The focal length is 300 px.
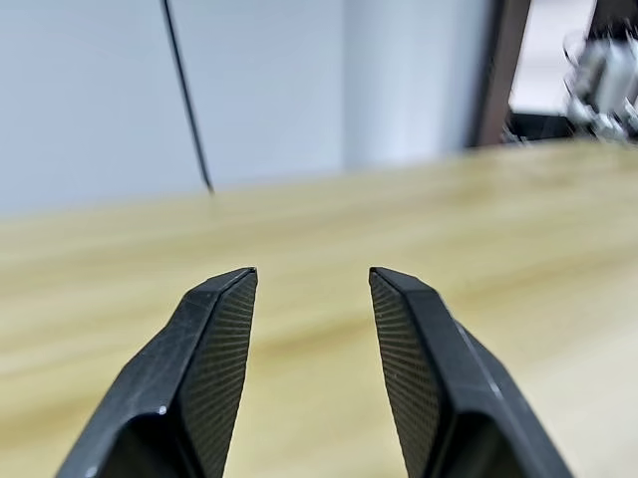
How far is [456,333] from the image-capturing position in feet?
0.20

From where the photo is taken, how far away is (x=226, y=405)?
71 millimetres

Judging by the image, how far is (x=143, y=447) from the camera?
5.4 cm

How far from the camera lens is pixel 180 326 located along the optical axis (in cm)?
6.4

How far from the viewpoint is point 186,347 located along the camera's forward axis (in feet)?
0.20

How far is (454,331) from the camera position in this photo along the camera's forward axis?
0.06 metres
